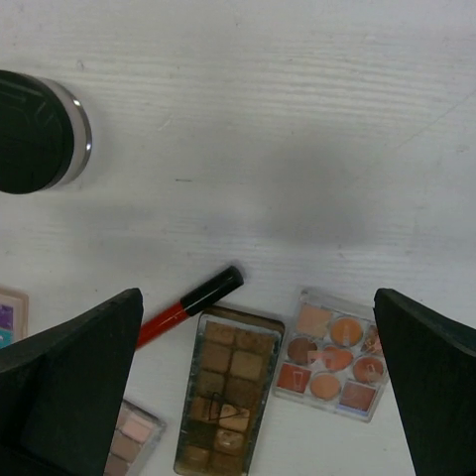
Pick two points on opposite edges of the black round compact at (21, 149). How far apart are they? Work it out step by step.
Actual size: about 6.0 cm
Endpoints: (21, 73), (21, 193)
Size in pixels = 193 - 73 = 120 px
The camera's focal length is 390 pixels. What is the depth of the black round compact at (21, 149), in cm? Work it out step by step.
Distance = focal length * actual size / size in pixels = 390 * 6.0 / 120 = 19.5 cm
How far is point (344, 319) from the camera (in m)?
0.23
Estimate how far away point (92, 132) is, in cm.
21.9
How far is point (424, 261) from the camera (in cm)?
21.8
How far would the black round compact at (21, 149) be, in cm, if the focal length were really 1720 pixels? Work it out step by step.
Distance = focal length * actual size / size in pixels = 1720 * 6.0 / 120 = 86.0 cm
